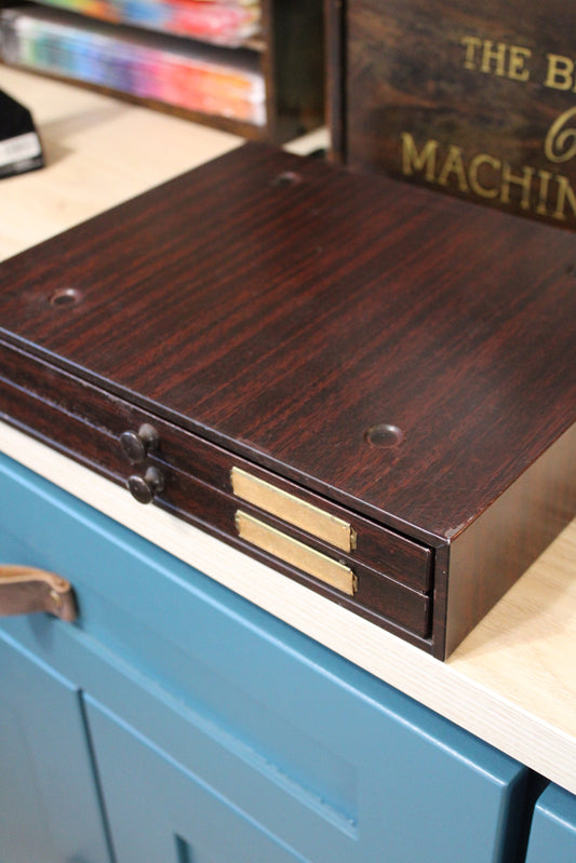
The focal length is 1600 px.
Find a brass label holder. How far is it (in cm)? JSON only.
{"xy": [293, 510], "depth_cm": 74.4}
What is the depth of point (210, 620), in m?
0.836
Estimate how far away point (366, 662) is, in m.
0.764
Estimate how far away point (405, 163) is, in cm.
107.7
